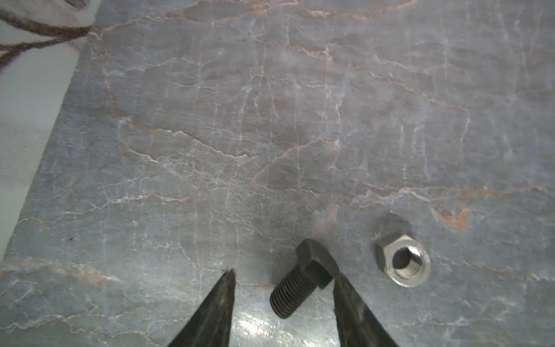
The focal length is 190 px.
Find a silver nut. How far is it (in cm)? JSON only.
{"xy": [403, 256], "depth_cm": 11.4}
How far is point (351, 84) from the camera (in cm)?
12.8
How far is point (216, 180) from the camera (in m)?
0.13
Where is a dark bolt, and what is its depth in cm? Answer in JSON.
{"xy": [315, 270], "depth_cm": 10.0}
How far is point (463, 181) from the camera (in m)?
0.12
